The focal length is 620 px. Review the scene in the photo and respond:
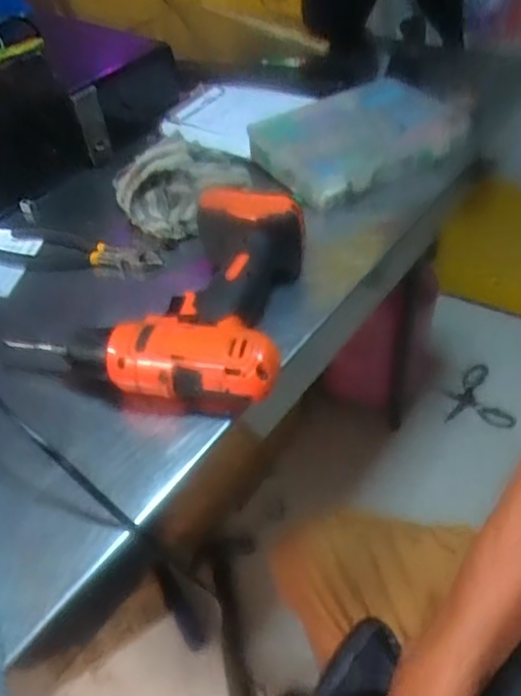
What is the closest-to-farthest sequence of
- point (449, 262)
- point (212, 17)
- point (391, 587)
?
point (391, 587)
point (212, 17)
point (449, 262)

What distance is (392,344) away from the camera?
4.180ft

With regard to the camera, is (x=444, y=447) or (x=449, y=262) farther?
(x=449, y=262)

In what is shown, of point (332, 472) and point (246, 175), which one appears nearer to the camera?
point (246, 175)

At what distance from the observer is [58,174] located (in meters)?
0.636

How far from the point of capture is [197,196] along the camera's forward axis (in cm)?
58.9

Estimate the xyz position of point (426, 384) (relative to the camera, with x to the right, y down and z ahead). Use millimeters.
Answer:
(365, 80, 1361)

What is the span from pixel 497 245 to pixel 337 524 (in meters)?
1.202

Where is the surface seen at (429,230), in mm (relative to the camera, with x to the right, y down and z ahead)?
(158, -110, 584)

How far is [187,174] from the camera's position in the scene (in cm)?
59.4

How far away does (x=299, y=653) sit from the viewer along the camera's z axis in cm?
99.2

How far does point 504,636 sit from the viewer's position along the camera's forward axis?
1.199ft

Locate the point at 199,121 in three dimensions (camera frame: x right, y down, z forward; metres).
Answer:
(-0.070, -0.262, 0.738)

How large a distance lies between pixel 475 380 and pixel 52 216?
1.040 meters

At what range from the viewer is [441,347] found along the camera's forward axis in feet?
4.605

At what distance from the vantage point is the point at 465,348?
141.8 centimetres

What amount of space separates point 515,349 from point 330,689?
119.3 centimetres

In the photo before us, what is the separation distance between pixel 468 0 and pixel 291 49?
0.400m

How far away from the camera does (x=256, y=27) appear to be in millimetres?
979

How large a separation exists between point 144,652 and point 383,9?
3.403 ft

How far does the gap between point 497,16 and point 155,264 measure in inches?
39.98

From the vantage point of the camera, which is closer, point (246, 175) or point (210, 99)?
point (246, 175)

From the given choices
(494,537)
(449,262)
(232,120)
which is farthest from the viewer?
(449,262)
